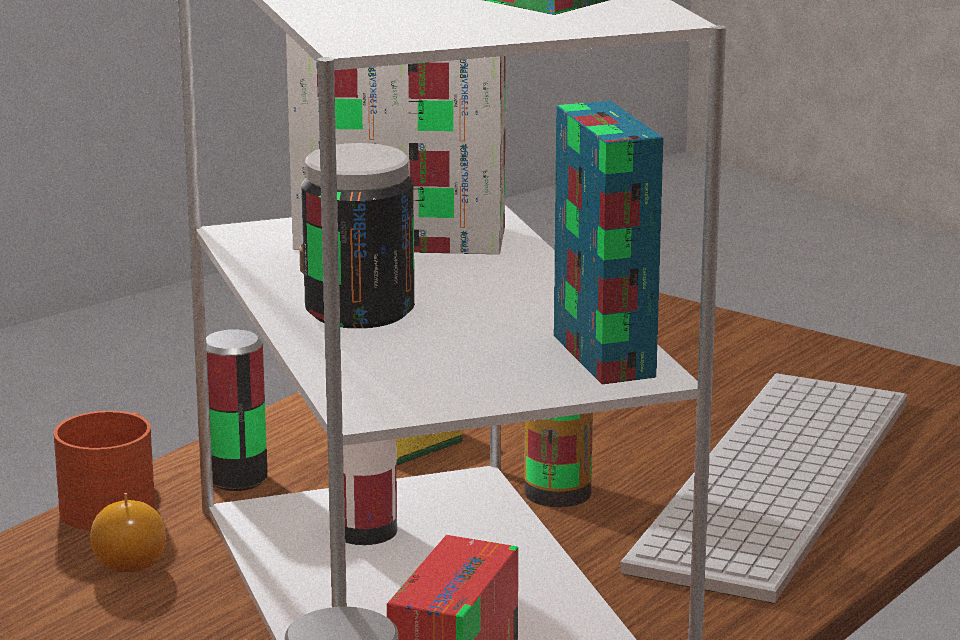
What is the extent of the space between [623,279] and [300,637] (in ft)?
1.052

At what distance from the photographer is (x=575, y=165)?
1.573m

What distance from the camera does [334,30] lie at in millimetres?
1472

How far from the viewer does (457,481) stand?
2.021 meters

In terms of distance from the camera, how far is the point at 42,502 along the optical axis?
3919 mm

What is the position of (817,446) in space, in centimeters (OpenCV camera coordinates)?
(30.2, 11.3, 206.9)

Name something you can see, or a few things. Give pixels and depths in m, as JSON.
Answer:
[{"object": "box", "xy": [607, 240], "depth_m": 1.538}, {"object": "mug", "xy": [102, 464], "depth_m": 1.925}]

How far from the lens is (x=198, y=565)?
1887 millimetres

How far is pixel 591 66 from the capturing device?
5539mm

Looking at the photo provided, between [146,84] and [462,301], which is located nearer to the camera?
[462,301]

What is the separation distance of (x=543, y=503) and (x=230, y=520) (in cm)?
26.9

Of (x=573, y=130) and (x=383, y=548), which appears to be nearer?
(x=573, y=130)

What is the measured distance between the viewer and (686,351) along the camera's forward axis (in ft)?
7.633

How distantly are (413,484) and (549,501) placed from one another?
121mm

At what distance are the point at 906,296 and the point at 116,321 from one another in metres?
1.643

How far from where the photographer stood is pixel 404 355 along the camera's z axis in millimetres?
1625

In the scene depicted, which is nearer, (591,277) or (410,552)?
(591,277)

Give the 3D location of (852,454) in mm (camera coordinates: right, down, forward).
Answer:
(330, 119, 2051)
